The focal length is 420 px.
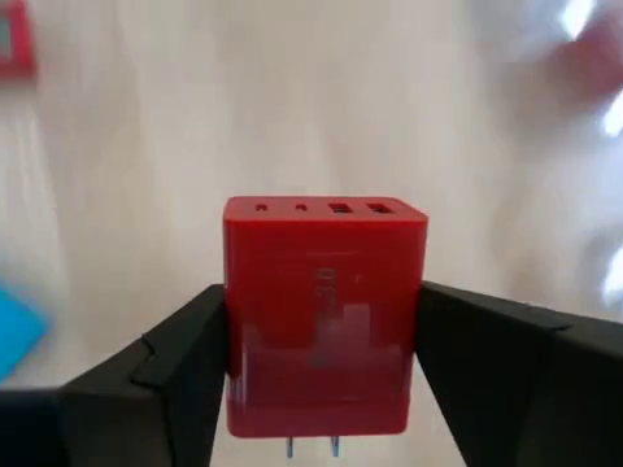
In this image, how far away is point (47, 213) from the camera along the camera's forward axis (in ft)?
0.608

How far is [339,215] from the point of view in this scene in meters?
0.094

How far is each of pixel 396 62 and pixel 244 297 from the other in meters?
0.227

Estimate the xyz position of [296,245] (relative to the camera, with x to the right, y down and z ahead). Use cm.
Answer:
(-0.3, 0.3, 9.0)

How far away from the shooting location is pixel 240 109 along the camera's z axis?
8.95 inches

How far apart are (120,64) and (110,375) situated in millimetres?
194

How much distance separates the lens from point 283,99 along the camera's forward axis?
237mm

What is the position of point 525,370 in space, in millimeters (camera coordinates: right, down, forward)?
(31, 20, 64)

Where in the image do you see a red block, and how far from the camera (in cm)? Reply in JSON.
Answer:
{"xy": [323, 323], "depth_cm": 9.4}

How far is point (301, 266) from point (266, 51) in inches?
7.31

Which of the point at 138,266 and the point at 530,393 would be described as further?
the point at 138,266

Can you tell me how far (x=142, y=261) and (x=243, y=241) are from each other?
0.424 ft

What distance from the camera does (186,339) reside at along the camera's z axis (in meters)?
0.072

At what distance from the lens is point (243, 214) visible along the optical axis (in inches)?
3.63

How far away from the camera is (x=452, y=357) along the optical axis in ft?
0.278

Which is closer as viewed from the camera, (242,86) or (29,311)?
(29,311)

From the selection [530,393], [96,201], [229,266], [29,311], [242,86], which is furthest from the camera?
[242,86]

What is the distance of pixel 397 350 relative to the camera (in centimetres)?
9.8
